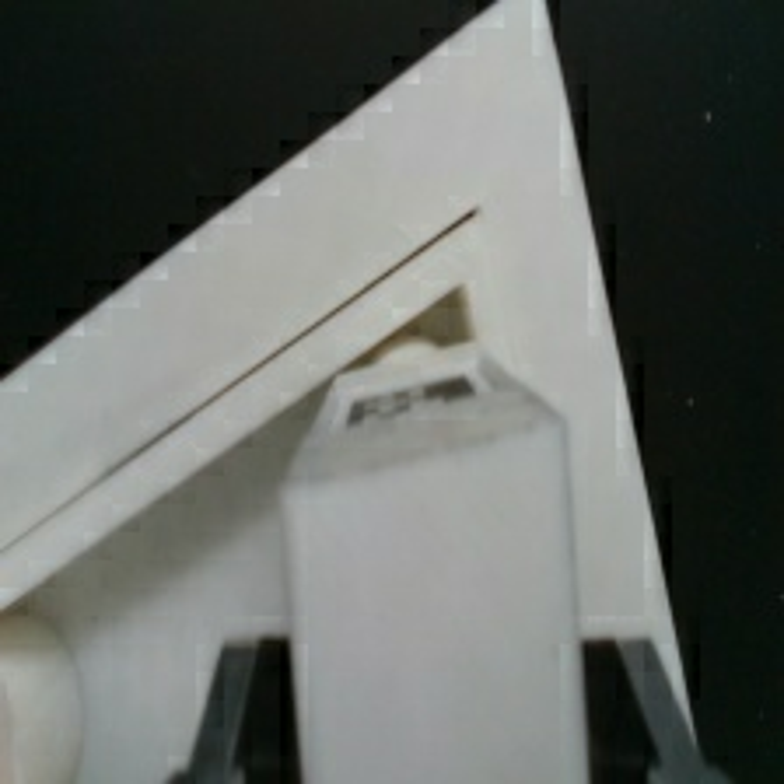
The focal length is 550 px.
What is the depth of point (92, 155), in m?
0.15
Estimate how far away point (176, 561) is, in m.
0.16
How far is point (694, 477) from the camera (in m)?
0.15
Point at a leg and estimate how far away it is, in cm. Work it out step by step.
Location: (421, 579)
Opposite edges: (292, 576), (568, 561)
Span in pixels = sqrt((568 - 292)^2 + (576 - 561)^2) = 276 px
True span: about 3.0 cm
Depth = focal length * true span / span in pixels = 550 * 3.0 / 276 = 6.0 cm
